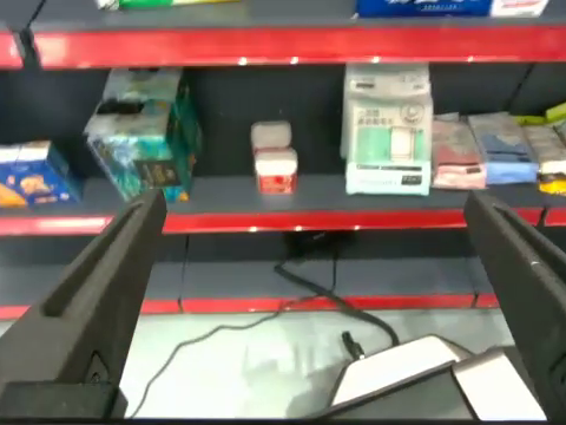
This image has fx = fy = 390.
<question>the depth at the spot at (6, 132)? Give it in millimeters. No need to be exact. Just the number.</question>
<answer>902</answer>
<question>the depth at the spot at (293, 139)? Give it in millimeters. No need to be exact. Just the number.</question>
<answer>888</answer>
<question>the depth at the spot at (291, 338)? Give it in millimeters. No need to be exact. Just the number.</question>
<answer>1101</answer>
